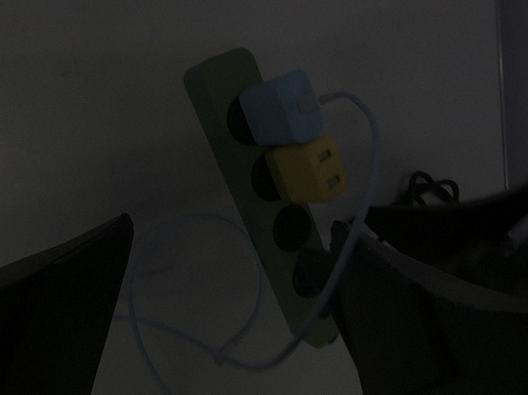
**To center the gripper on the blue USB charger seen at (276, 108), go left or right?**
right

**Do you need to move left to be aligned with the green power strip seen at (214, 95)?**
Yes

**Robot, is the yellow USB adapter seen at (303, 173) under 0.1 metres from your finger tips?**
Yes

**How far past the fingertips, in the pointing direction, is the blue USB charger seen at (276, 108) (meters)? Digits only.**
0.090

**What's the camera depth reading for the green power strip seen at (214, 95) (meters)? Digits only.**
0.231

